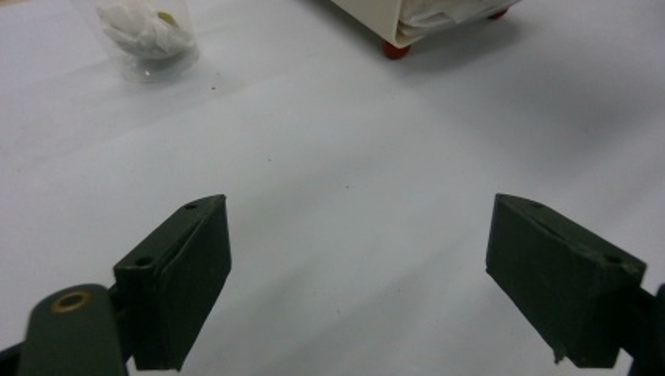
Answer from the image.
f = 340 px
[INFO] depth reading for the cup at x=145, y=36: 17 cm
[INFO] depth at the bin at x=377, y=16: 19 cm
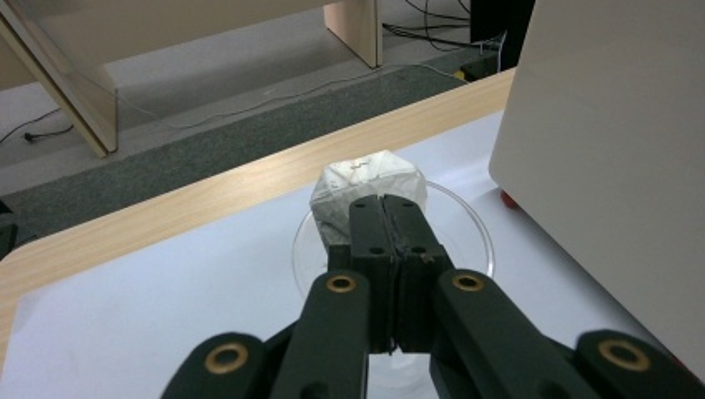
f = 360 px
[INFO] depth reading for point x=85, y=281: 24 cm
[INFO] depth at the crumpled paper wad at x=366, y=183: 14 cm
